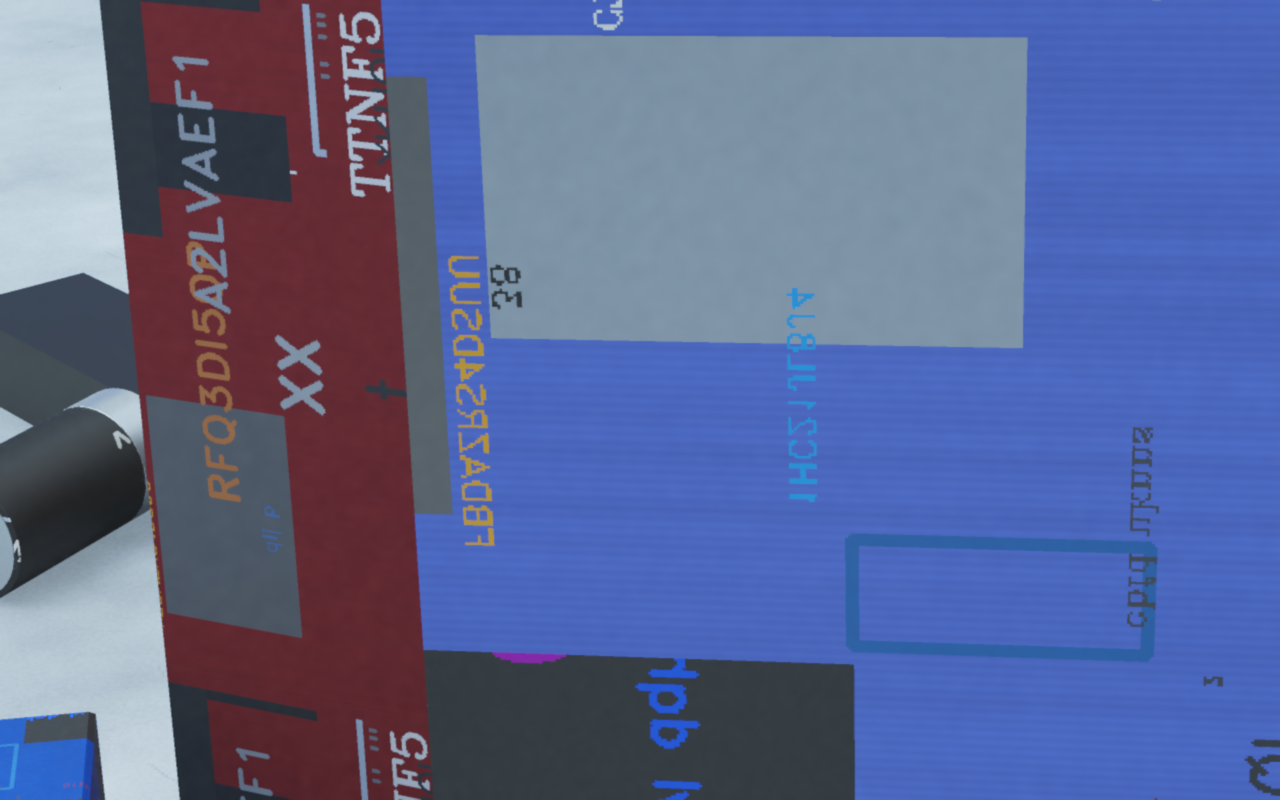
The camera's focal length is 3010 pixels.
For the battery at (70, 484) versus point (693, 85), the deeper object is the battery at (70, 484).
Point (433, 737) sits 19.5 centimeters from the camera.
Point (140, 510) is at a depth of 60.2 centimeters.
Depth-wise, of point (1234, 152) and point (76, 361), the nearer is point (1234, 152).
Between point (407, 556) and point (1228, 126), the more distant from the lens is point (407, 556).
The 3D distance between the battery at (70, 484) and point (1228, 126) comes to 43.3 centimeters.
